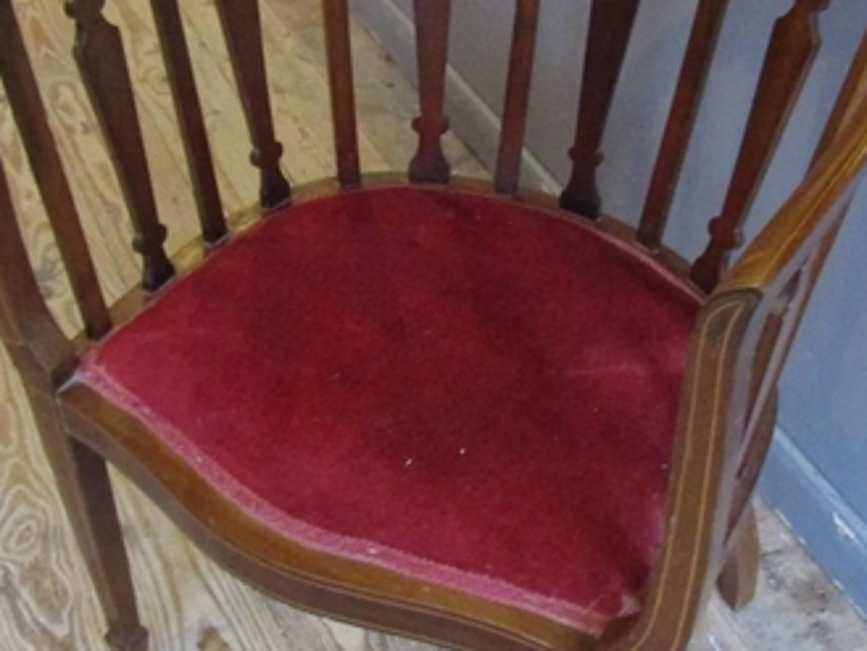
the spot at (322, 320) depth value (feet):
4
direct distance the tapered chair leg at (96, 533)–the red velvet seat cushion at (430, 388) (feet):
1
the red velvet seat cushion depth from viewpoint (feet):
4
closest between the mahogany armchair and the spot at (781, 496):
mahogany armchair
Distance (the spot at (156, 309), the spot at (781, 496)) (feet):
2
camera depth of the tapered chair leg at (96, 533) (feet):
5
